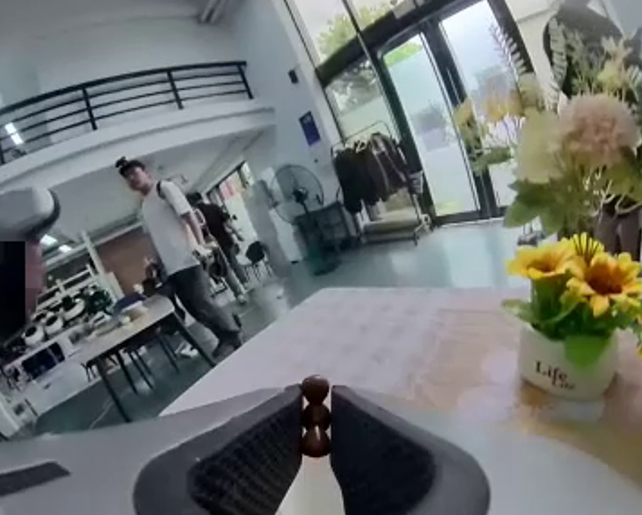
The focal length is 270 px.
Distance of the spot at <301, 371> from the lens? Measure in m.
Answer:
Around 0.47 m
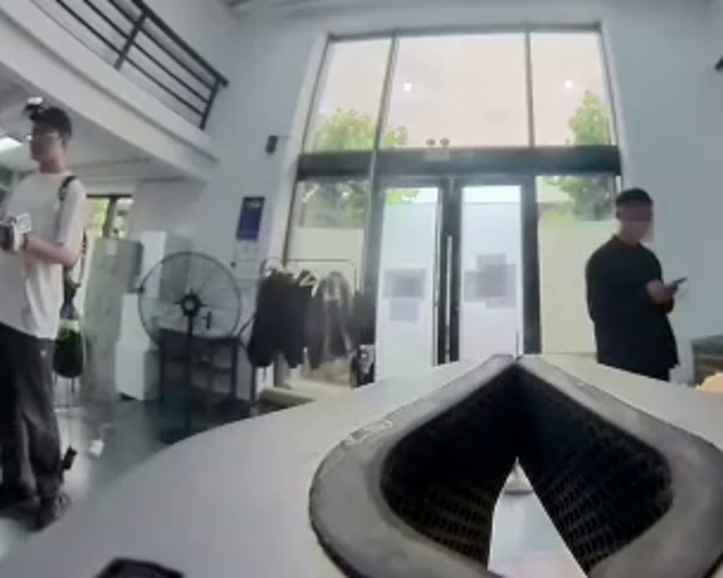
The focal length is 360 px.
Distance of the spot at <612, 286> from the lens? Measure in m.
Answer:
Around 1.39 m
